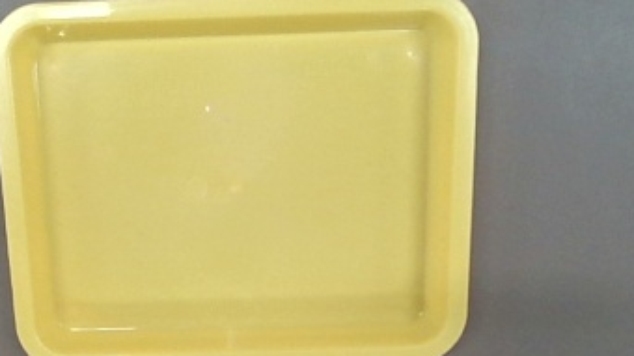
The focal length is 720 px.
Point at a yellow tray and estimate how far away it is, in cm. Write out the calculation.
Pixel: (237, 170)
Edges: (4, 189), (470, 174)
Apparent size = √((470 − 4)² + (189 − 174)²) = 466 px
Physical size ≈ 32.9 cm
Distance = focal length × physical size / apparent size = 720 × 32.9 / 466 = 50.8 cm
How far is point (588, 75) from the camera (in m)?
0.51
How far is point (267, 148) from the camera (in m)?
0.53
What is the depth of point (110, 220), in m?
0.54
